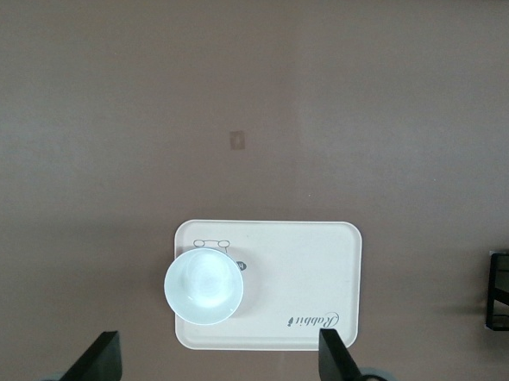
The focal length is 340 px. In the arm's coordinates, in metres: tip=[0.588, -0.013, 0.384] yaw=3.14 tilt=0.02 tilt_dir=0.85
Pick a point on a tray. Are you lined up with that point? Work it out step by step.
Tray: at (300, 266)
Going straight down, the gripper lands at: (239, 224)
Offset right in the image ≈ 0.101 m
Offset up in the image ≈ -0.074 m
Image right, in the arm's axes = (cos(yaw), sin(yaw)) = (cos(3.14), sin(3.14)) = (-1.000, 0.002)
Image up, in the arm's axes = (-sin(yaw), cos(yaw)) = (-0.002, -1.000)
Move = offset right × image right + offset up × image up = 0.101 × (-1.000, 0.002) + (-0.074) × (-0.002, -1.000) = (-0.101, 0.074) m
Goal = tip + move = (0.588, -0.013) + (-0.101, 0.074) = (0.487, 0.061) m
Length of the move = √((-0.101)² + 0.074²) = 0.125 m
Lined up (within 0.02 m)? 0.125 ≥ 0.02, so no
